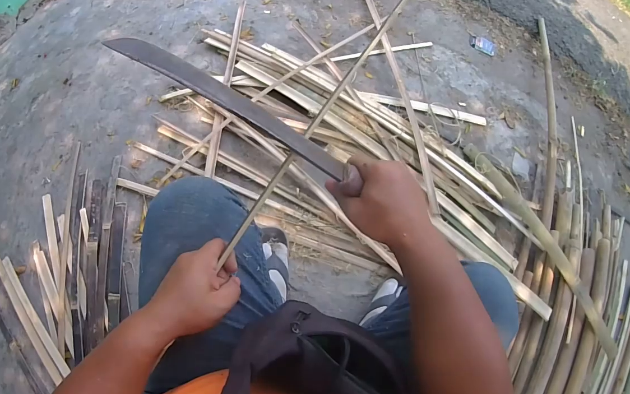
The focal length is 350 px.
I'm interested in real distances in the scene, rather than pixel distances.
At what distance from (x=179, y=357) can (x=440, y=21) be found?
1.393 metres

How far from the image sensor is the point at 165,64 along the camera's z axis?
0.994ft

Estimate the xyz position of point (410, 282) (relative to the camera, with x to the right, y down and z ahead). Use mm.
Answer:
(104, 87, 351)

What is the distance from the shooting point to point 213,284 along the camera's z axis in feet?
1.164

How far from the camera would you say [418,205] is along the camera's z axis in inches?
14.95

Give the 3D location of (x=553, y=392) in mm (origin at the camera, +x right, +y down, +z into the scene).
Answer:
(704, 497, 676)

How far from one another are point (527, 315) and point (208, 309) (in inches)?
33.91

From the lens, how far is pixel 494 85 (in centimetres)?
110.3

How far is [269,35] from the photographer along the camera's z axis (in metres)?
1.092

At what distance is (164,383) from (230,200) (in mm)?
265

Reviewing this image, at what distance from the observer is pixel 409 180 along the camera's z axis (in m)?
0.389

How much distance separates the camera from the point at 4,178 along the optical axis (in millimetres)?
763

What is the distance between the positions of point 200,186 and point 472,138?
2.863 feet

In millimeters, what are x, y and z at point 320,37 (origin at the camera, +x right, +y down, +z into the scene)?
(37, -544, 1096)

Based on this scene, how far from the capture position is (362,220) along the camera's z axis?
1.260ft

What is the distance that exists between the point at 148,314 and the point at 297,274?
50.4 cm

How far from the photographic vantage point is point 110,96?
93.1 cm
